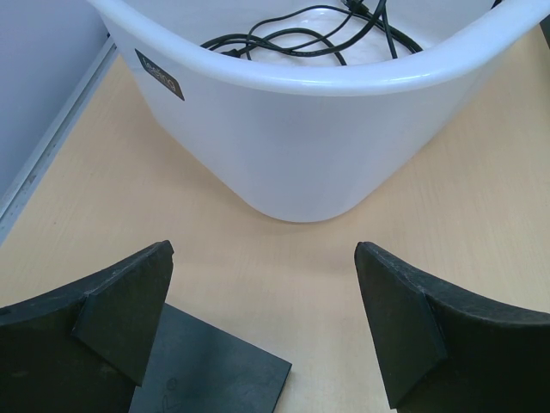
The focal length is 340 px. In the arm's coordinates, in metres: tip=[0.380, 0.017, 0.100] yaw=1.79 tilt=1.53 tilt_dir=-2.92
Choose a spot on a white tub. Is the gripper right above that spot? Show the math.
White tub: pixel (302, 139)
Going straight down, the gripper lands at: (270, 313)
Offset right in the picture ≈ 0.019 m
Offset up in the picture ≈ 0.045 m
Picture right, in the arm's axes = (cos(yaw), sin(yaw)) = (cos(1.79), sin(1.79)) = (-0.217, 0.976)
Picture up, in the arm's axes = (-sin(yaw), cos(yaw)) = (-0.976, -0.217)
Move = offset right × picture right + offset up × picture up = 0.019 × (-0.217, 0.976) + 0.045 × (-0.976, -0.217) = (-0.048, 0.009) m
Target = tip + move = (0.380, 0.017) + (-0.048, 0.009) = (0.332, 0.026) m
Length of the move = √((-0.048)² + 0.009²) = 0.049 m
Lined up (within 0.02 m)? 0.049 ≥ 0.02, so no
